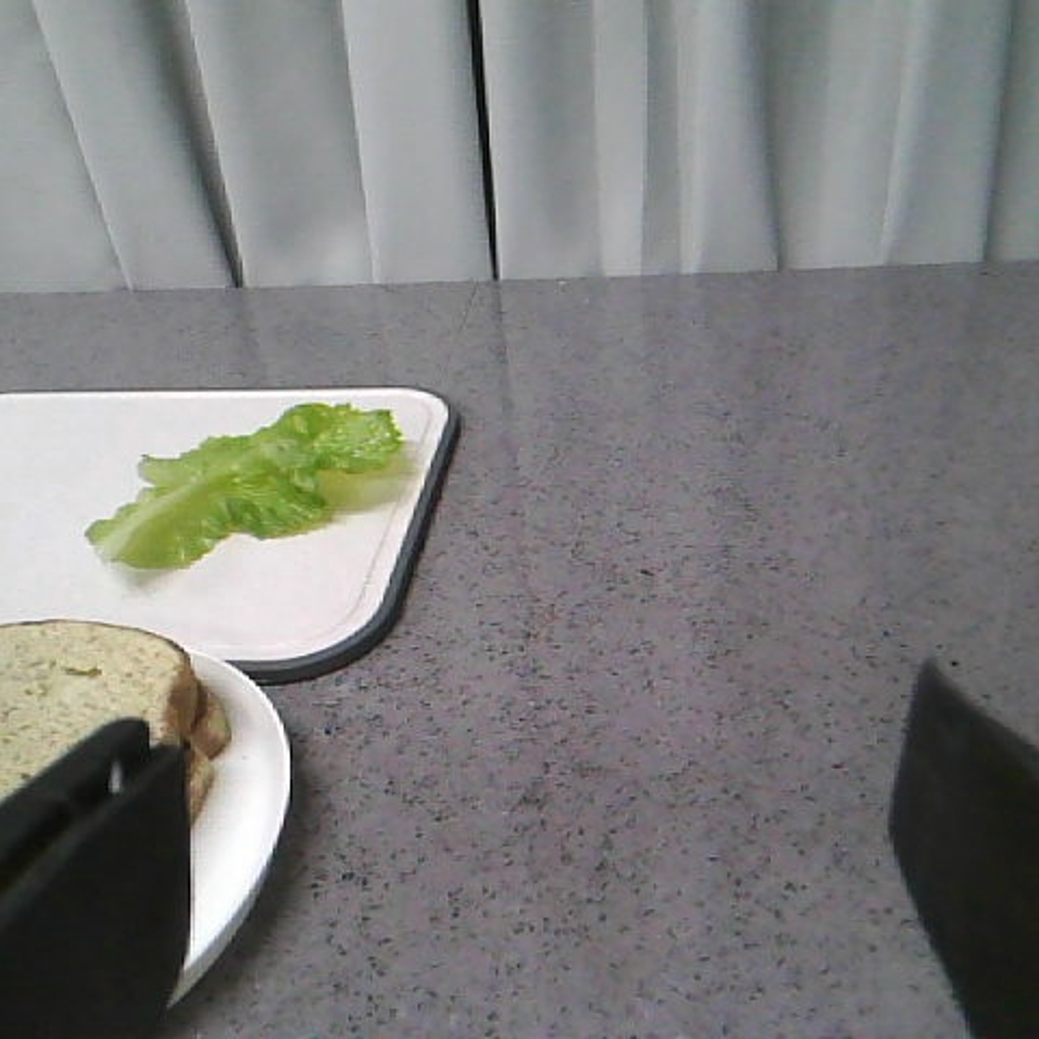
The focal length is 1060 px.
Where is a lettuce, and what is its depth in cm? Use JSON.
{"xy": [250, 488], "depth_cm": 51.0}
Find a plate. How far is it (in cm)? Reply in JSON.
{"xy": [241, 812], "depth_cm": 35.2}
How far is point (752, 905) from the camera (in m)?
0.319
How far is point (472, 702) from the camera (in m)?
0.402
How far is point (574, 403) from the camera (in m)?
0.605
